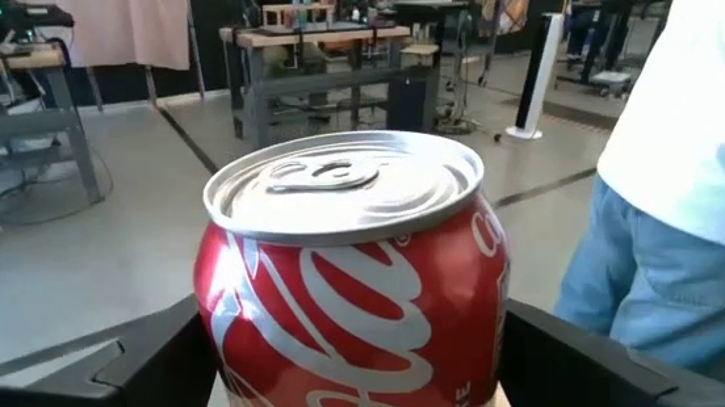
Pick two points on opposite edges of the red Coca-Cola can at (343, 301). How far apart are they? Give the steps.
Actual span ≈ 5.6 cm
Edge pixels: (200, 301), (502, 301)
Span in the image = 502 - 200 = 302 px
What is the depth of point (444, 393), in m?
0.075
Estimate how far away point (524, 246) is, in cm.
212.7
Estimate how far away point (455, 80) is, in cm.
386.3
